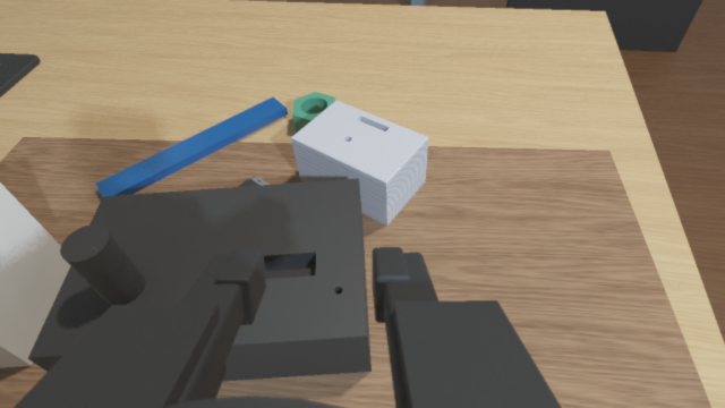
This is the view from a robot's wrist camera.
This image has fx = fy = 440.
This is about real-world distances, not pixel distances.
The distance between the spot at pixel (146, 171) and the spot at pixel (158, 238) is 123 millimetres.
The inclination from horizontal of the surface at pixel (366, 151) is 0 deg.
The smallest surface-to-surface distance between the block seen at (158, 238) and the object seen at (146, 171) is 46 millimetres.
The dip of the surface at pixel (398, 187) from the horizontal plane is 90 deg.
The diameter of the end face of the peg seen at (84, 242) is 23 millimetres.
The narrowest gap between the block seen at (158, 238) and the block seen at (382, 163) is 8 millimetres.
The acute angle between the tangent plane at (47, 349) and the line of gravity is 90 deg.
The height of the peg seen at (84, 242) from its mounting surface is 43 millimetres.
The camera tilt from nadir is 41 deg.
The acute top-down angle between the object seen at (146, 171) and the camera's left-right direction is 40 deg.
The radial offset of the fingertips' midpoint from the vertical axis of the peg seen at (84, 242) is 138 millimetres.
